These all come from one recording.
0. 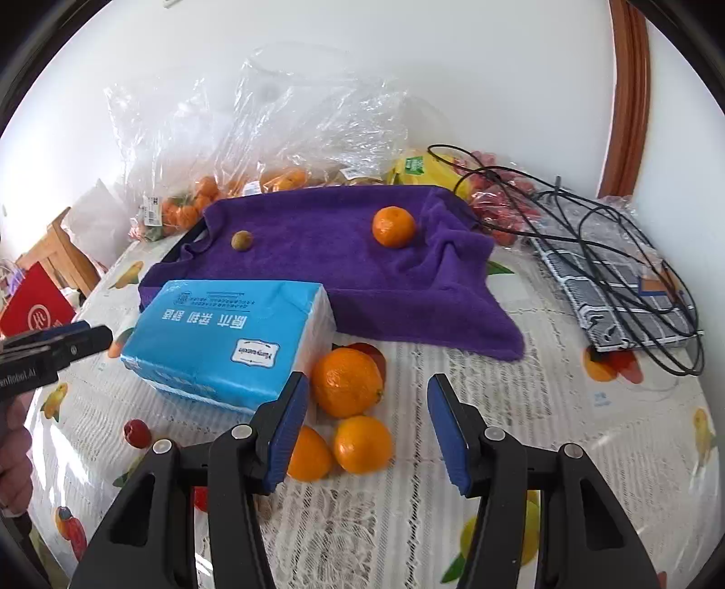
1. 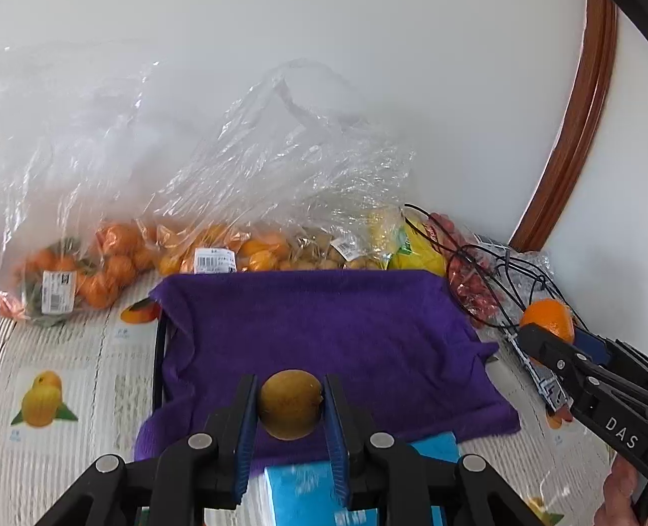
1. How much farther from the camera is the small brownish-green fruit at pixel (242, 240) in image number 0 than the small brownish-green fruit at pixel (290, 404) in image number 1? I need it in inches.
8.0
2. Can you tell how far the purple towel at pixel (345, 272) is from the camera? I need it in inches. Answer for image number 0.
10.5
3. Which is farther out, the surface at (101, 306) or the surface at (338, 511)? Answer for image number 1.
surface at (101, 306)
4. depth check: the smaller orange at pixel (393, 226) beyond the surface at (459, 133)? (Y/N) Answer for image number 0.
N
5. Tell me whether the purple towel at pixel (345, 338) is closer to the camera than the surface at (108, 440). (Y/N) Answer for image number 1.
N
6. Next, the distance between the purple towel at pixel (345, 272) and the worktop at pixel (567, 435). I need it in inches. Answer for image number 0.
9.4
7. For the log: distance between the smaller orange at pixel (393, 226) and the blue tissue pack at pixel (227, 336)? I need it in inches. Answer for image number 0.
7.4
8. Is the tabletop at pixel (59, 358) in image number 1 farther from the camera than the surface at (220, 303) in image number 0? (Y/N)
Y
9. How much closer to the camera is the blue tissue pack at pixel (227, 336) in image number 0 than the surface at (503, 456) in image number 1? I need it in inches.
3.8
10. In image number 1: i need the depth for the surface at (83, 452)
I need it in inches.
6.5
